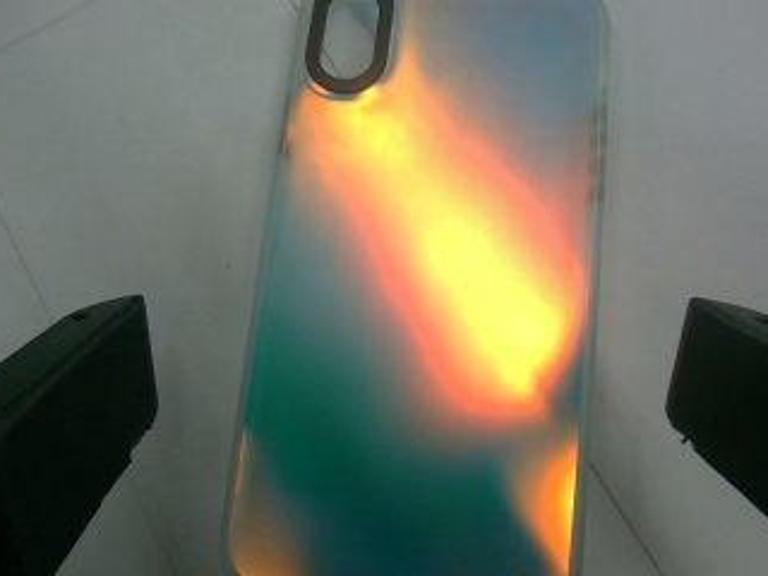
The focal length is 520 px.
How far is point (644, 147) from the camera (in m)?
0.13
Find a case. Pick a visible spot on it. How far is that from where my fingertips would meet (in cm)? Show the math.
Where the fingertips would meet: pixel (402, 318), depth ≈ 11.2 cm
Case: pixel (430, 313), depth ≈ 12.1 cm
Ahead = object depth − fingertip depth = 12.1 − 11.2 = 0.9 cm
Right of the fingertips ≈ 0.7 cm
Down from the fingertips ≈ -0.1 cm
Distance = √(ahead² + right² + down²) = √(0.9² + 0.7² + (-0.1)²) = 1.1 cm
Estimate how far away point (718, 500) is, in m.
0.11
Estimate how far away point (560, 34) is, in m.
0.13
